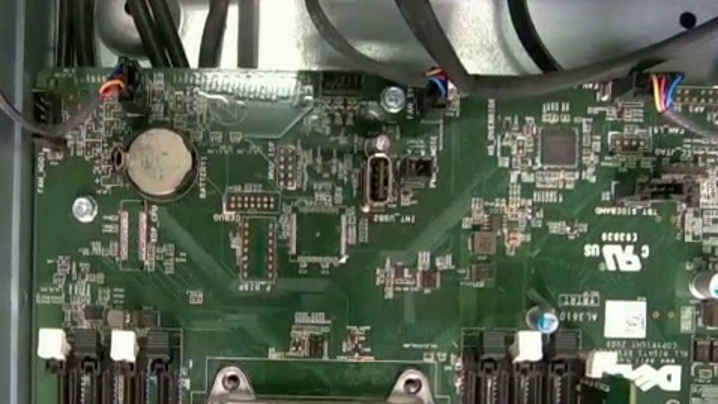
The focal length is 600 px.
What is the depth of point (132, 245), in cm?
18.4
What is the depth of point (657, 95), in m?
0.165
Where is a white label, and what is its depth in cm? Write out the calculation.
Position in the image: (624, 314)
Opposite edges: (606, 319), (645, 319)
Size in the image = 645 - 606 = 39 px
Physical size: about 1.2 cm
Distance from the camera = focal length * physical size / size in the image = 600 * 1.2 / 39 = 18.5 cm
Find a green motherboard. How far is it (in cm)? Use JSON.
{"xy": [323, 233], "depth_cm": 18.4}
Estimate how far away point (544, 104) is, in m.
0.184
